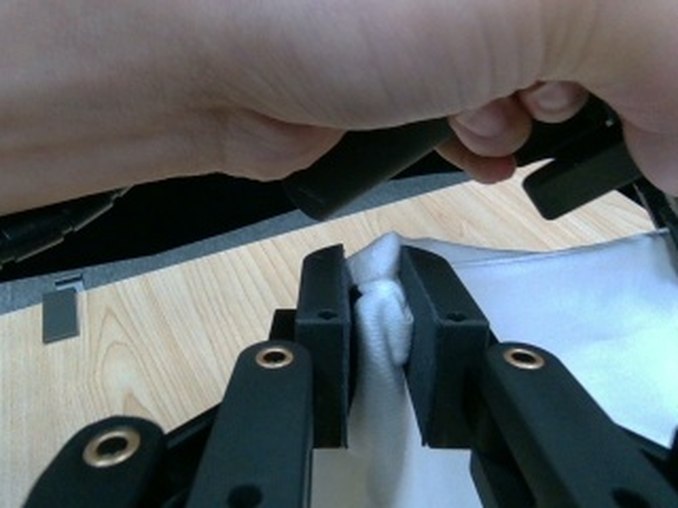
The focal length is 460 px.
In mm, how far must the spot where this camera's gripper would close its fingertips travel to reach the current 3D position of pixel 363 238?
279

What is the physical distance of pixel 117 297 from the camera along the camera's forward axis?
323mm

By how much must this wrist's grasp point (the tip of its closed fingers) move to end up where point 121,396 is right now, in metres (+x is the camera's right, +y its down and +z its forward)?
(-0.135, 0.077, 0.156)

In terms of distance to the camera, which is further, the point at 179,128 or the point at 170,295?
the point at 170,295

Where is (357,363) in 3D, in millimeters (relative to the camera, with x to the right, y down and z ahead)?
(4, 26, 112)

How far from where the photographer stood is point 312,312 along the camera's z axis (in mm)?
97

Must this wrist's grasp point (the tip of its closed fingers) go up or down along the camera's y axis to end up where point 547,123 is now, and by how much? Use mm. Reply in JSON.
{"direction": "up", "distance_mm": 37}

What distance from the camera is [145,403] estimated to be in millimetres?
267

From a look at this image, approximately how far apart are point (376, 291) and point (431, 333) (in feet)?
0.07

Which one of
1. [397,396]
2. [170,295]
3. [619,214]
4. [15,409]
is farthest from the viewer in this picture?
[619,214]

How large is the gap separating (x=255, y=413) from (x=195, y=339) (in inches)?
9.70

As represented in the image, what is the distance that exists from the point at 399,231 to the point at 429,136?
0.31 m

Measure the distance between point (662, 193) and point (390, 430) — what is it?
9.8 cm

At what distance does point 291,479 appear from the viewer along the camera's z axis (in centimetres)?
6.1

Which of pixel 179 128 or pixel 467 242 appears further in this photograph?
pixel 467 242

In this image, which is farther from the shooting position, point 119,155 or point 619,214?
point 619,214

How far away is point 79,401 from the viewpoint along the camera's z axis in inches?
10.42

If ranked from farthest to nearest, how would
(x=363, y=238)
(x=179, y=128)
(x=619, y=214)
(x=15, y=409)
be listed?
(x=619, y=214) → (x=363, y=238) → (x=15, y=409) → (x=179, y=128)

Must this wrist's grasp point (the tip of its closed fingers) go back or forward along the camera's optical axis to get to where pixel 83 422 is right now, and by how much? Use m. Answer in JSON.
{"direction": "forward", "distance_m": 0.144}

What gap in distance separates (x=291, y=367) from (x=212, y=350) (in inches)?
9.05

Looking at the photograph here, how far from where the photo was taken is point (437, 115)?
0.06 m

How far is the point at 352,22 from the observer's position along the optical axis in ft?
0.16

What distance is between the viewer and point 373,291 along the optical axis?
11.5 centimetres

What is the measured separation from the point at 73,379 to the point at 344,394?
0.810 feet

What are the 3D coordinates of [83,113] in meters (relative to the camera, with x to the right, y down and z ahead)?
(-0.034, -0.019, 0.060)

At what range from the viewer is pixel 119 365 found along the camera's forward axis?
0.933 ft

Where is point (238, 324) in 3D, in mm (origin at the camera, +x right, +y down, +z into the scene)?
(-69, 49, 314)
